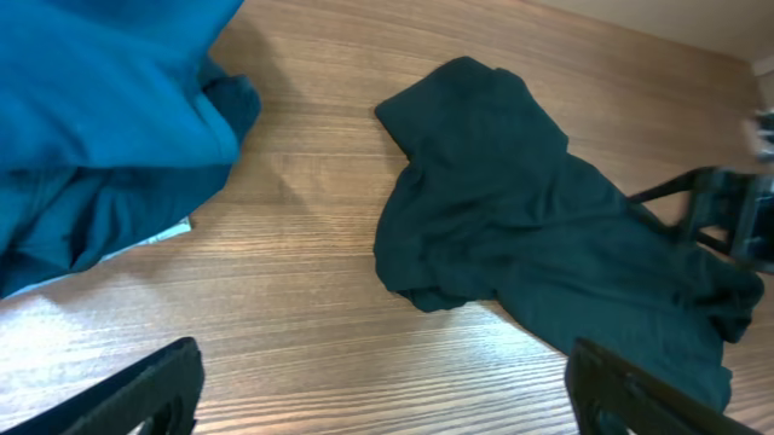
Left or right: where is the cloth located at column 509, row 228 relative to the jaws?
right
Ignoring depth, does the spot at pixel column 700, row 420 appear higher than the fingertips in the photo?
no
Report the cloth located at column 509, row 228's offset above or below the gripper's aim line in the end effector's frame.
14.3 cm down
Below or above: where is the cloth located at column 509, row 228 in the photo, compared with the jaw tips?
above
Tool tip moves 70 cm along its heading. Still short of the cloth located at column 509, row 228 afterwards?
no
